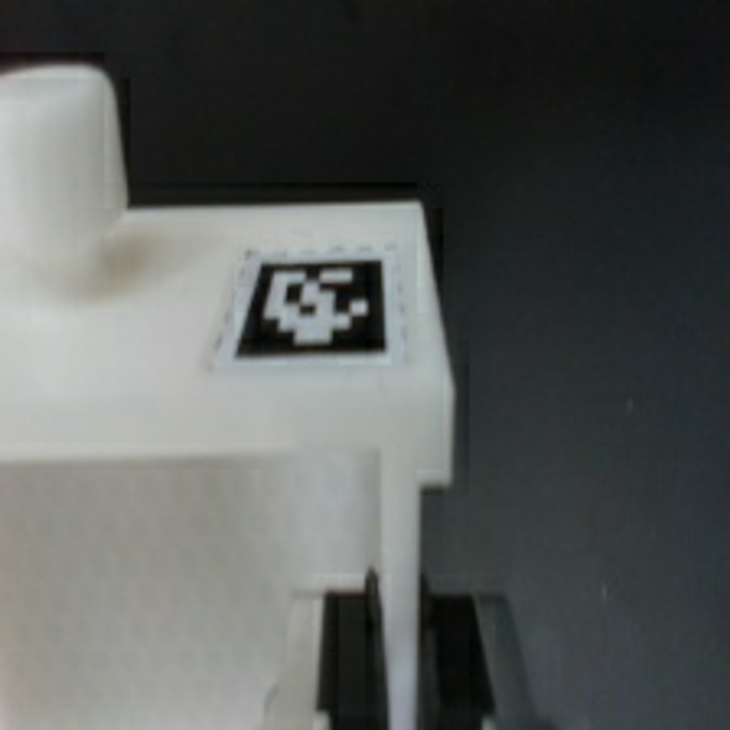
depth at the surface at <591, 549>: 5in
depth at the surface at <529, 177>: 5in
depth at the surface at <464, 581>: 5in
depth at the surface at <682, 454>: 5in
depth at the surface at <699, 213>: 4in
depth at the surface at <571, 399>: 5in
